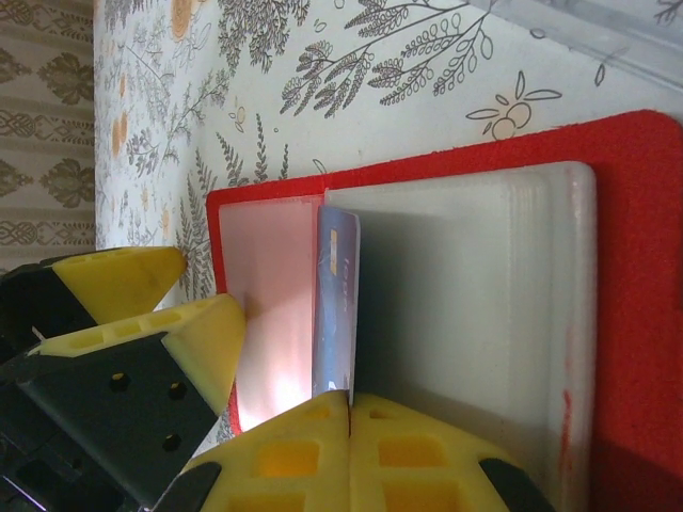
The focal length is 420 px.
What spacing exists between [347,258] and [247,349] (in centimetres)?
9.7

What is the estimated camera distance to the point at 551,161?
2.87 inches

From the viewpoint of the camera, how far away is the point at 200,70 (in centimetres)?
21.9

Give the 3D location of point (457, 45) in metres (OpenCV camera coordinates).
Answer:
(0.025, -0.046, 0.091)

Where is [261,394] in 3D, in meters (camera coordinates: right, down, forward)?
(-0.033, 0.055, 0.165)

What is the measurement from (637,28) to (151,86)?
312 millimetres

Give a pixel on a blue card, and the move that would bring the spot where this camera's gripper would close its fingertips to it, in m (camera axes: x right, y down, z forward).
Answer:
[338,300], offset (-0.003, -0.025, 0.008)

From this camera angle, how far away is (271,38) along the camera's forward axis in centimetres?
15.8

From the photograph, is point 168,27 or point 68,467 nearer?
point 68,467

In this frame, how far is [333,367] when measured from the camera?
0.104m

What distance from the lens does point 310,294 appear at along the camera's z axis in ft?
0.435

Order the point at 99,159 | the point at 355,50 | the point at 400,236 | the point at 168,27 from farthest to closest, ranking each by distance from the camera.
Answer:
the point at 99,159
the point at 168,27
the point at 355,50
the point at 400,236

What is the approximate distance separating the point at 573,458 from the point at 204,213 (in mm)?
194

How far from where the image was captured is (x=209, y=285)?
0.214 meters

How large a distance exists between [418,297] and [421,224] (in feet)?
0.053

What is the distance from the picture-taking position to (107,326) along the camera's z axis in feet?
0.445

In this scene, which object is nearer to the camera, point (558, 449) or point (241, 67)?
point (558, 449)

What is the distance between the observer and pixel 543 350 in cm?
7.2
